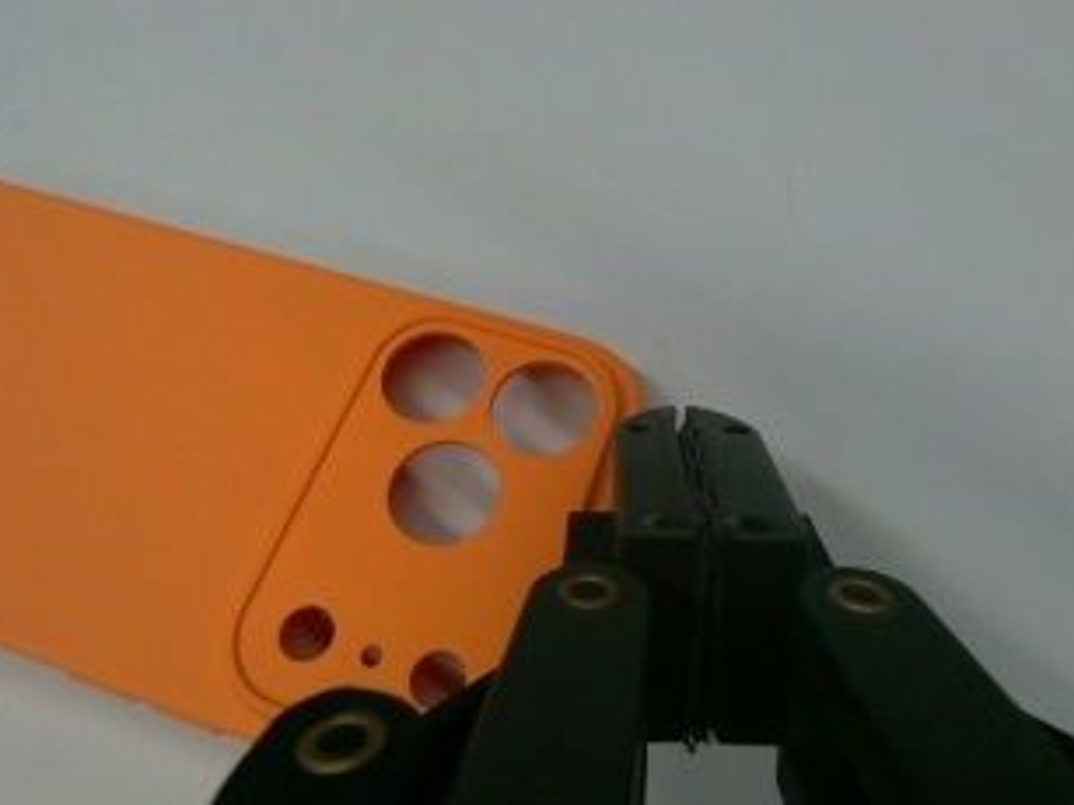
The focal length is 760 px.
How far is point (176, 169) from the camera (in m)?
0.166
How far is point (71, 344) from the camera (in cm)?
13.1
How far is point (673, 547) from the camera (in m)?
0.071
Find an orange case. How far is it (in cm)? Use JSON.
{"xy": [145, 439], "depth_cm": 12.2}
